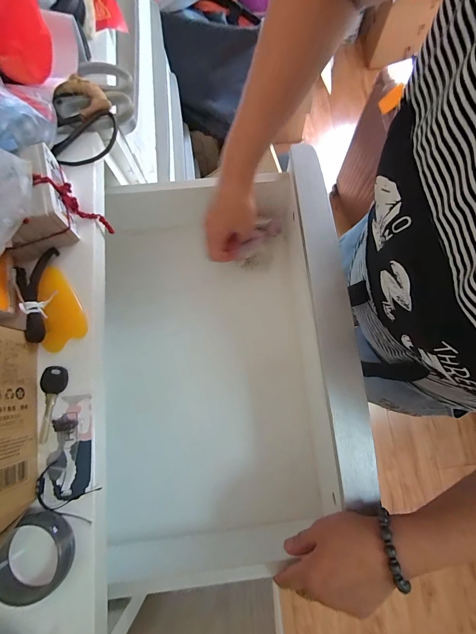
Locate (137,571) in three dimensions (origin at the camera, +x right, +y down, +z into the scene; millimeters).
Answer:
(-111, 289, 339)

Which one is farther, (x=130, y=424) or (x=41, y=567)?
(x=130, y=424)

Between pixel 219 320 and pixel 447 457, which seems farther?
pixel 447 457

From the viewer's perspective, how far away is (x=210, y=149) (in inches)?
47.27

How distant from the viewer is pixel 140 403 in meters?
0.519

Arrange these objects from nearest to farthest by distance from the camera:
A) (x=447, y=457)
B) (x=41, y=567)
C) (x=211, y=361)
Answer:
1. (x=41, y=567)
2. (x=211, y=361)
3. (x=447, y=457)

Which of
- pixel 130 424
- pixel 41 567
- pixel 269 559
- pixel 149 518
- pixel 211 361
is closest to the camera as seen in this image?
pixel 41 567

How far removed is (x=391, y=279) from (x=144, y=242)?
1.313ft

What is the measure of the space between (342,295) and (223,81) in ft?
3.011

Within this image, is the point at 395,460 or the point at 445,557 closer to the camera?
the point at 445,557

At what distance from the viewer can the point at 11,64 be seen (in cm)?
34.6

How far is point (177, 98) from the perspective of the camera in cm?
91.8

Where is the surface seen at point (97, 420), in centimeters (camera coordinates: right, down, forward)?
(-14.2, 10.7, 31.6)

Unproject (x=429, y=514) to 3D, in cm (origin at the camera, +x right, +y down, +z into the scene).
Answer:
(18.8, 19.3, 27.3)

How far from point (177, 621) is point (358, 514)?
0.870 ft

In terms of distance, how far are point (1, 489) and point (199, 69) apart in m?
1.138

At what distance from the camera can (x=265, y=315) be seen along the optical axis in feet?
2.014

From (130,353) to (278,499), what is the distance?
1.128 ft

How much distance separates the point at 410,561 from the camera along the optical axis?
24.8 centimetres

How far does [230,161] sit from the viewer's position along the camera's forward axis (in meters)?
0.360

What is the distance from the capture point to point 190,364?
582mm

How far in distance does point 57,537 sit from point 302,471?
34.1 cm

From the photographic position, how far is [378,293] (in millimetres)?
357
